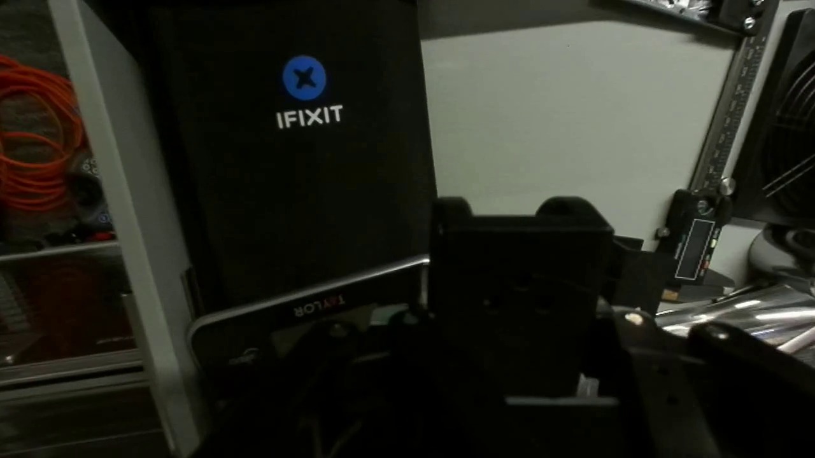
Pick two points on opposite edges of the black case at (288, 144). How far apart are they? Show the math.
Actual span ~ 14.4 cm
Endpoints: (166, 158), (428, 130)
Span in pixels = sqrt((428 - 166)**2 + (158 - 130)**2) = 263 px
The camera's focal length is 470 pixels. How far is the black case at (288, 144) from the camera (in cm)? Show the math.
Distance = focal length * actual span / span in pixels = 470 * 14.4 / 263 = 25.7 cm
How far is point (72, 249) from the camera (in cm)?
91.7
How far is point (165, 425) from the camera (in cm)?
26.6
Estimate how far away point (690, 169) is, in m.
0.304
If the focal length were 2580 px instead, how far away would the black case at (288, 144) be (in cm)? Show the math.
Distance = focal length * actual span / span in pixels = 2580 * 14.4 / 263 = 141.3 cm
